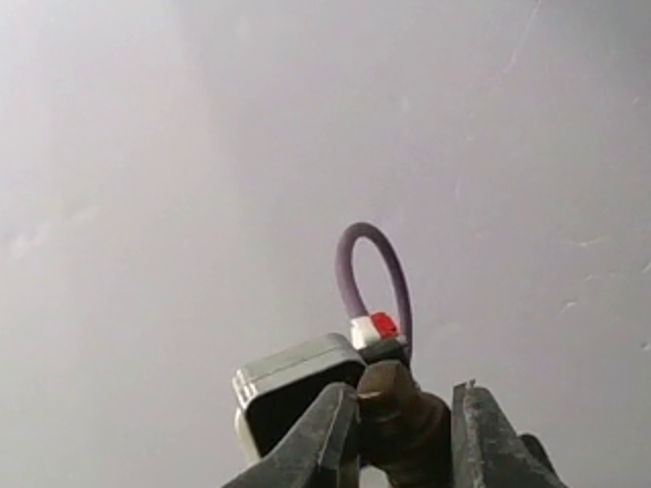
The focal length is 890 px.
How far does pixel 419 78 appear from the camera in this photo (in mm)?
815

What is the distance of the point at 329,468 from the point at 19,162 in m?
0.83

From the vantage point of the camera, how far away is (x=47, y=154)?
870mm

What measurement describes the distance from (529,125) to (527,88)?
0.03 meters

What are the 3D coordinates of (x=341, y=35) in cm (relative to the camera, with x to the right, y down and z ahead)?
(1.8, -18.8, 82.4)

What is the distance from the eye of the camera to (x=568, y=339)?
803 mm

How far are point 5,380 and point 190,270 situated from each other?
0.21 meters

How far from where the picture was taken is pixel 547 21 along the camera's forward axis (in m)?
0.80

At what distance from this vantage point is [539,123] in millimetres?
800

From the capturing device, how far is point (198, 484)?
2.830ft

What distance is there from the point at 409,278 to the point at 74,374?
332mm

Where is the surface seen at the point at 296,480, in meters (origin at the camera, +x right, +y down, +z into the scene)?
(-0.003, 0.027, 0.099)

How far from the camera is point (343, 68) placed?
825 mm

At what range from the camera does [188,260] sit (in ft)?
2.81

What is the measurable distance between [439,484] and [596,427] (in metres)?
0.71

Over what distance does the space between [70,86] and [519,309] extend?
1.517 ft

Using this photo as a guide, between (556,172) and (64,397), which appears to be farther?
(64,397)

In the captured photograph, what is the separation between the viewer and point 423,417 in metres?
0.14

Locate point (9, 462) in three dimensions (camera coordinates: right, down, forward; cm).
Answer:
(-30.1, 21.2, 88.9)

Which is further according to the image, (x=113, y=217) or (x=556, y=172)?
(x=113, y=217)
